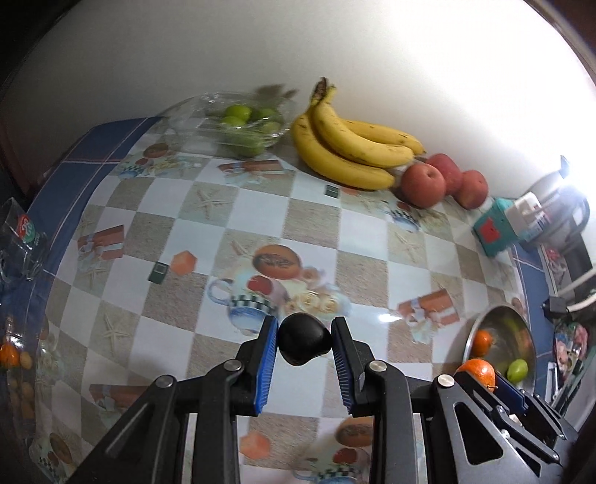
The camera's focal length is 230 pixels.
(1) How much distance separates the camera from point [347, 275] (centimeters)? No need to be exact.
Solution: Looking through the camera, point [347, 275] is about 25 centimetres away.
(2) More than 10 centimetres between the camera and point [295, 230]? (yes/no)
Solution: yes
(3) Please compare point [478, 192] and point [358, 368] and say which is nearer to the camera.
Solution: Between point [478, 192] and point [358, 368], the one more in the foreground is point [358, 368].
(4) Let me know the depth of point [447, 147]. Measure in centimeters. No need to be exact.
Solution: The distance between the lens and point [447, 147] is 34 centimetres.
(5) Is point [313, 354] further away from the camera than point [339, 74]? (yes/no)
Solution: no
